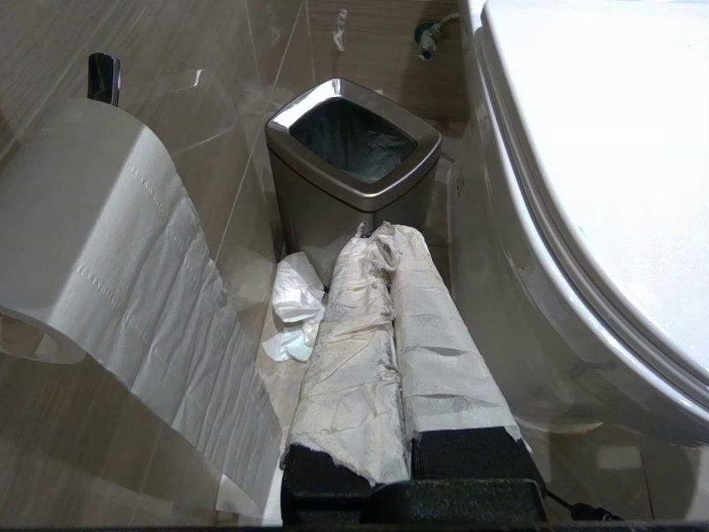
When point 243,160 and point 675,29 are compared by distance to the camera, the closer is point 675,29.
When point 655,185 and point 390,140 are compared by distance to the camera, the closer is point 655,185.
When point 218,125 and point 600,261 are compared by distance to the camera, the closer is point 600,261.
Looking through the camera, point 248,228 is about 70.0 cm away.
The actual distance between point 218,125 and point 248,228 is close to 19.3 cm.
